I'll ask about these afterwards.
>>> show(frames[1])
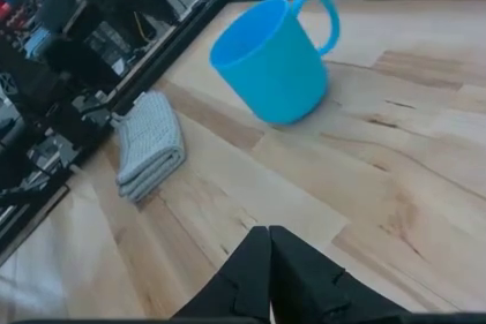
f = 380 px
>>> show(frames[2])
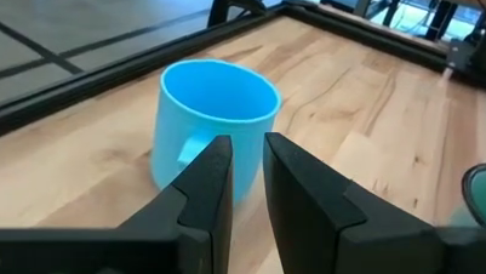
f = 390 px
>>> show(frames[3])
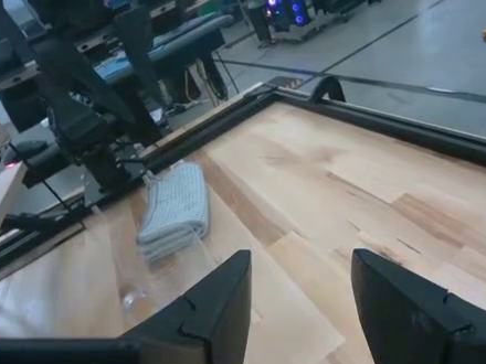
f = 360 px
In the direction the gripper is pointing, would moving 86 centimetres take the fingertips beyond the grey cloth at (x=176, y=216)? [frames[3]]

yes

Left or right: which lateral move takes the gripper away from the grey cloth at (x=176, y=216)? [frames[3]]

right

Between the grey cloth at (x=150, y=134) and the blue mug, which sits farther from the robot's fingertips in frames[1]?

the grey cloth

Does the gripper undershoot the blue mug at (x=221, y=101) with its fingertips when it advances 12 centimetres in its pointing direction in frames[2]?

yes

